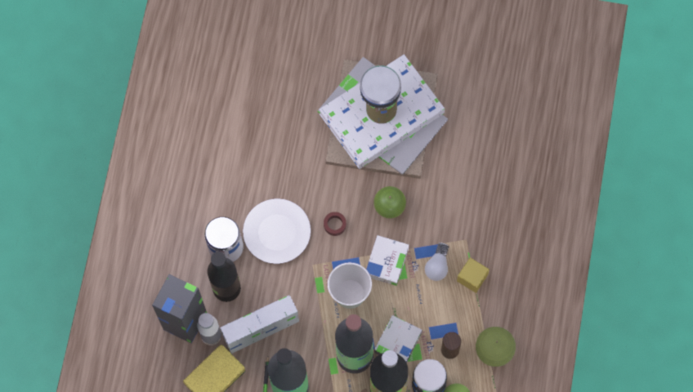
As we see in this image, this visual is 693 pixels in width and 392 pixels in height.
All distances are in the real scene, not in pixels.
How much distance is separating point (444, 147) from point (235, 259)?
513 millimetres

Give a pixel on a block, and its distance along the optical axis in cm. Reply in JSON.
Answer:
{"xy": [472, 275], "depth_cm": 385.8}

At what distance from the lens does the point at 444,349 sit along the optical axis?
12.476 feet

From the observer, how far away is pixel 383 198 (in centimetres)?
389.9

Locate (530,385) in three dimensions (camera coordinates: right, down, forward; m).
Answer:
(0.383, 0.393, 3.837)

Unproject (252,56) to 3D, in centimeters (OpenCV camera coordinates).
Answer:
(-20.8, -30.7, 406.6)

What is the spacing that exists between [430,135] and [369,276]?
1.176ft

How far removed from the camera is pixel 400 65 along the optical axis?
3.99m

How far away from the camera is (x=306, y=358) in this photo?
12.663ft

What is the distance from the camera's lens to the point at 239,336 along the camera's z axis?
3785 millimetres

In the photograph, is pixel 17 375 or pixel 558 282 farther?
pixel 17 375

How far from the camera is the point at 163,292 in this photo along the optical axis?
12.092 feet

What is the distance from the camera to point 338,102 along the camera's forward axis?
156.18 inches

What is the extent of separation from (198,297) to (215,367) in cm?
18.1

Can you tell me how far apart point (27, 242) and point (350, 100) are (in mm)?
1106

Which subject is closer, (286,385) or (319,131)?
(286,385)

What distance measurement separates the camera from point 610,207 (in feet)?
15.27

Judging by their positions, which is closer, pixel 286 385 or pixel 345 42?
pixel 286 385
